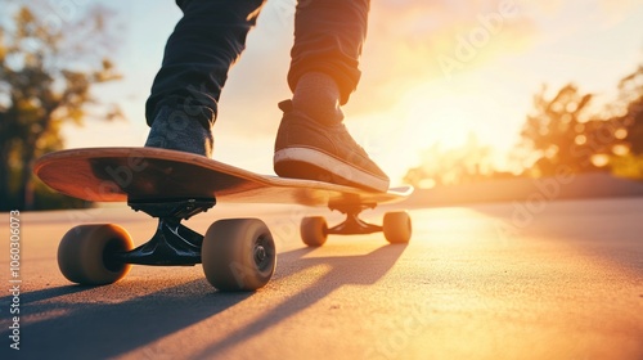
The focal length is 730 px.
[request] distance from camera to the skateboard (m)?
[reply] 0.890 meters
